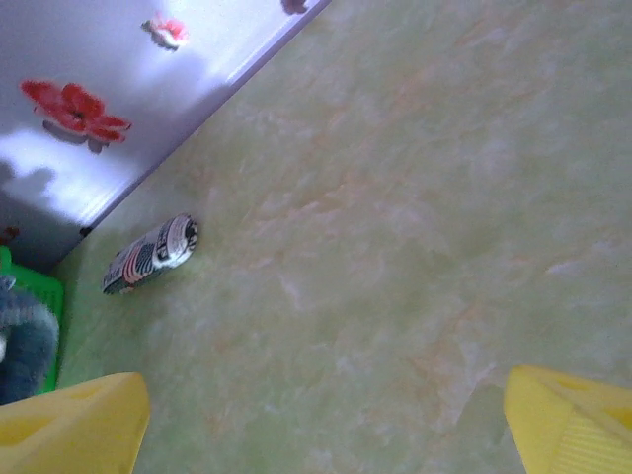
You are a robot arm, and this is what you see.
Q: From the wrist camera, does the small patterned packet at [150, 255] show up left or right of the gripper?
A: left
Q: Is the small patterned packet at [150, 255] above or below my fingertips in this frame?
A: above
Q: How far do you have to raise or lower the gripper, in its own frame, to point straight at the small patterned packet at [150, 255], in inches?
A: down: 4.8
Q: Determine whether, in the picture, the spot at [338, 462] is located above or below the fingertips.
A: below
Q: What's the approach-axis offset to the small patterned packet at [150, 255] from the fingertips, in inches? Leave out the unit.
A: 11.9
